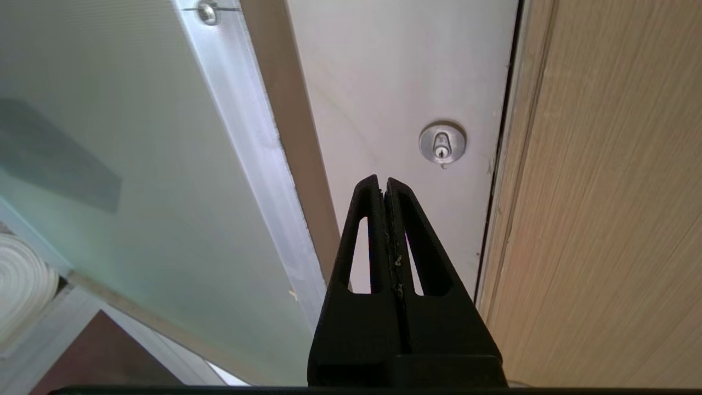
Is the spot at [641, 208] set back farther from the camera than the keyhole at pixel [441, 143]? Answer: No.
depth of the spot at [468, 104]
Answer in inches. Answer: About 12.5 in.
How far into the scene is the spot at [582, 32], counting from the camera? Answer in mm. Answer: About 142 mm.
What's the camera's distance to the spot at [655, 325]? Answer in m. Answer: About 0.241 m.
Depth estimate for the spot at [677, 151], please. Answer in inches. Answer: About 6.3 in.
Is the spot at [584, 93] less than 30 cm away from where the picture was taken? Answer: Yes.
